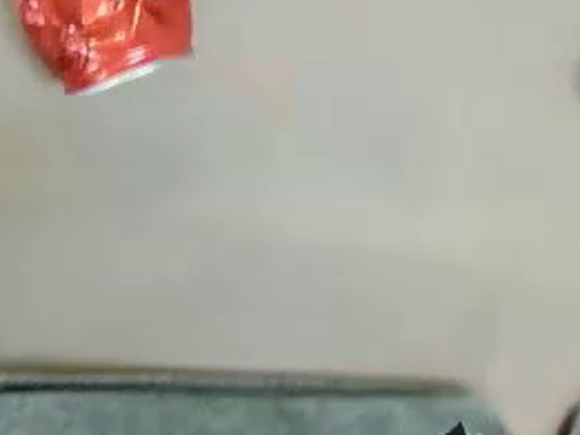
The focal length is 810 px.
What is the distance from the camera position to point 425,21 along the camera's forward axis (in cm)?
36.9

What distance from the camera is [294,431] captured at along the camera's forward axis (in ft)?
1.084

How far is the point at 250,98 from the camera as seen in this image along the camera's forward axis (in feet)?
1.115

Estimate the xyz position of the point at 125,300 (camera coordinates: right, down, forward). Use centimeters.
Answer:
(-6.9, 3.5, 33.6)

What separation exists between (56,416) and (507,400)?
0.892ft

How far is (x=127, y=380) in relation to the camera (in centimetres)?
34.0

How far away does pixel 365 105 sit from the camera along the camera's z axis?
0.365 m

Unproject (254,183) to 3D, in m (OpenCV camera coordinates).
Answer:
(-0.015, -0.015, 0.350)

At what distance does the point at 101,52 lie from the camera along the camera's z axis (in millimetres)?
262

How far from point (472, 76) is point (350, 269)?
112 mm

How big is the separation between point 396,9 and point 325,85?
0.050m

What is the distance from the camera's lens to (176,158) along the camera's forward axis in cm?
33.2

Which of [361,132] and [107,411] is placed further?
[361,132]

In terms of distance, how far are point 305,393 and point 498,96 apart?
176mm

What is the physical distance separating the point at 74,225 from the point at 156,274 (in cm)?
4.3

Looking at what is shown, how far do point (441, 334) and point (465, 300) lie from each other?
2.2 centimetres

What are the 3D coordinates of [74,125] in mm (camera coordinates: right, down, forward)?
(-84, -37, 309)

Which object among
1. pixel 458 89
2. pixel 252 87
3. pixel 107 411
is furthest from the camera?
pixel 458 89

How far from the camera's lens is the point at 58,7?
10.28 inches

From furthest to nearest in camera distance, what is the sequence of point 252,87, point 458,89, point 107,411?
point 458,89
point 252,87
point 107,411

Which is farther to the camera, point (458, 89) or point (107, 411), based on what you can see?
point (458, 89)

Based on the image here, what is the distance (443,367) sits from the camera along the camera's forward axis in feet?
1.394
